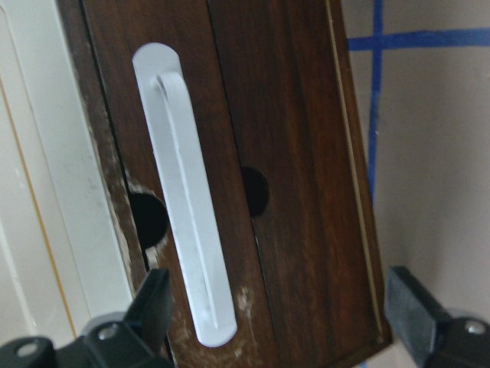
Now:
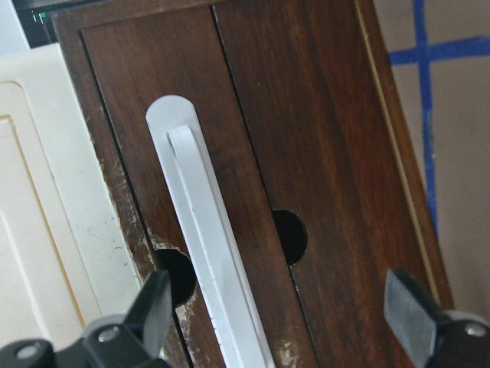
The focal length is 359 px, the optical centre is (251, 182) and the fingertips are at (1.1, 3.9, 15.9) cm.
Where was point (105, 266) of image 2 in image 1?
[79, 204]
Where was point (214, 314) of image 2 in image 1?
[184, 258]
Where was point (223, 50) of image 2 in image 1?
[208, 10]
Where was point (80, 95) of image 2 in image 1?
[67, 28]
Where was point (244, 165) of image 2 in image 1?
[220, 121]
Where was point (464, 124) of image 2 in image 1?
[405, 107]
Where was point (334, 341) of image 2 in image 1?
[284, 290]
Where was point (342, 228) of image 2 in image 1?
[298, 189]
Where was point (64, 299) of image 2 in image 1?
[35, 235]
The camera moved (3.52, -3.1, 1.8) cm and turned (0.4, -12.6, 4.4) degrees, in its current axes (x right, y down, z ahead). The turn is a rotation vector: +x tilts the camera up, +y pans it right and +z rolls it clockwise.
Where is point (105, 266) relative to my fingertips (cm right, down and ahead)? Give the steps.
In image 1: (79, 204)
Lens distortion: small
Without the rotation = (79, 204) rotated by (-0.4, 12.6, -4.4) degrees = (170, 214)
Parallax in x = 170 − 105 = 65 px
Pixels from centre = 170 − 251 = -81 px
Depth = (focal length × move right − pixels from centre × move ahead) / parallax = (359 × 3.52 − (-81) × 1.8) / 65 = (1263.68 − (-145.8)) / 65 = 1409.48 / 65 = 21.7 cm
Right of the camera = (x − centre x) × depth / focal length = (105 − 251) × 21.7 / 359 = -8.8 cm
Down from the camera = (y − centre y) × depth / focal length = (266 − 182) × 21.7 / 359 = 5.1 cm
Offset = (right, down, depth) − fingertips = (-8.8, 5.1, 21.7) − (1.1, 3.9, 15.9) = (-9.9, 1.2, 5.8) cm
Between the fingers? no
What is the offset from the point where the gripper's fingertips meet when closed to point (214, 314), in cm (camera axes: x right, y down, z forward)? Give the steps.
In image 1: (184, 258)
Lens distortion: small
Without the rotation = (184, 258) rotated by (-0.4, 12.6, -4.4) degrees = (270, 261)
Parallax in x = 270 − 214 = 56 px
Pixels from centre = 270 − 251 = 19 px
Depth = (focal length × move right − pixels from centre × move ahead) / parallax = (359 × 3.52 − 19 × 1.8) / 56 = (1263.68 − 34.2) / 56 = 1229.48 / 56 = 22.0 cm
Right of the camera = (x − centre x) × depth / focal length = (214 − 251) × 22.0 / 359 = -2.3 cm
Down from the camera = (y − centre y) × depth / focal length = (314 − 182) × 22.0 / 359 = 8.1 cm
Offset = (right, down, depth) − fingertips = (-2.3, 8.1, 22.0) − (1.1, 3.9, 15.9) = (-3.4, 4.2, 6.1) cm
Between the fingers? no
